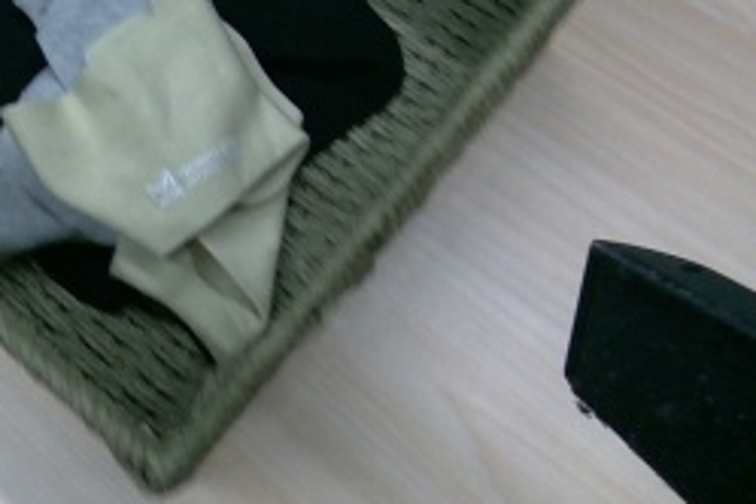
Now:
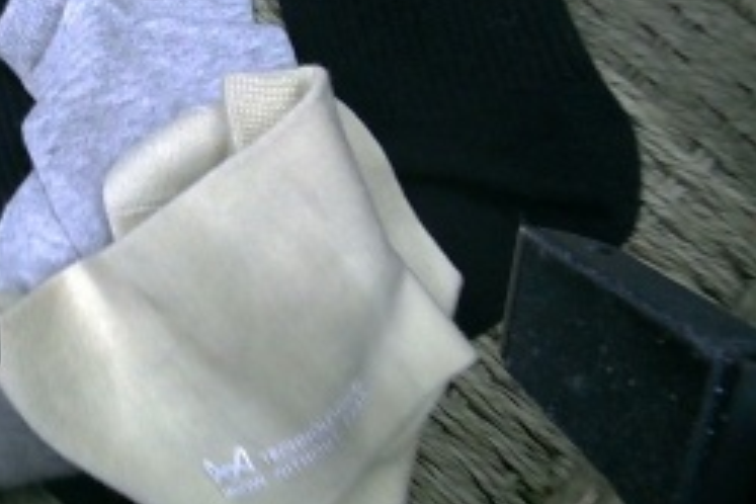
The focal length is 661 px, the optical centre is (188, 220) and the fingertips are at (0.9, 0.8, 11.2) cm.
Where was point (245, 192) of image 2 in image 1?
[161, 32]
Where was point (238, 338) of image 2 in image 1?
[162, 110]
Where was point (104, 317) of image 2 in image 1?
[84, 115]
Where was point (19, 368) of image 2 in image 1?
[33, 137]
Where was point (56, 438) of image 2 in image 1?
[56, 184]
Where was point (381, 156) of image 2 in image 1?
[245, 42]
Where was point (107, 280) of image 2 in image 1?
[85, 89]
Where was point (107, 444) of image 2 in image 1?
[86, 192]
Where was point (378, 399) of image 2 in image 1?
[249, 153]
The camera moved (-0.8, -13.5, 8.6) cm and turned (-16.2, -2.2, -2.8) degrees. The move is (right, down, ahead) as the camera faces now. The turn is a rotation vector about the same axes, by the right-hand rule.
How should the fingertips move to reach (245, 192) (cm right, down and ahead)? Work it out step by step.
In image 1: (161, 32)
Lens distortion: small
With the camera's turn undone = (161, 32) rotated by (16.2, 2.2, 2.8) degrees = (200, -195)
Shift in y = -195 - 192 = -387 px
Pixels from centre = -195 - 220 = -415 px
Depth = (focal length × move down - pixels from centre × move ahead) / shift = (661 × (-13.5) - (-415) × 8.6) / (-387) = (-8923.5 - (-3569)) / (-387) = -5354.5 / (-387) = 13.8 cm
Right of the camera = (x - centre x) × depth / focal length = (245 - 188) × 13.8 / 661 = 1.2 cm
Down from the camera = (y - centre y) × depth / focal length = (192 - 220) × 13.8 / 661 = -0.6 cm
From the fingertips = (right, down, depth) - fingertips = (1.2, -0.6, 13.8) - (0.9, 0.8, 11.2) = (0.3, -1.4, 2.6) cm
Is that point where the fingertips would close? no
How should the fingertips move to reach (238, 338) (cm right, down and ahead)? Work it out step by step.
In image 1: (162, 110)
Lens distortion: small
With the camera's turn undone = (162, 110) rotated by (16.2, 2.2, 2.8) degrees = (197, -98)
Shift in y = -98 - 338 = -436 px
Pixels from centre = -98 - 220 = -318 px
Depth = (focal length × move down - pixels from centre × move ahead) / shift = (661 × (-13.5) - (-318) × 8.6) / (-436) = (-8923.5 - (-2734.8)) / (-436) = -6188.7 / (-436) = 14.2 cm
Right of the camera = (x - centre x) × depth / focal length = (238 - 188) × 14.2 / 661 = 1.1 cm
Down from the camera = (y - centre y) × depth / focal length = (338 - 220) × 14.2 / 661 = 2.5 cm
From the fingertips = (right, down, depth) - fingertips = (1.1, 2.5, 14.2) - (0.9, 0.8, 11.2) = (0.2, 1.7, 3.0) cm
Is that point where the fingertips would close? no
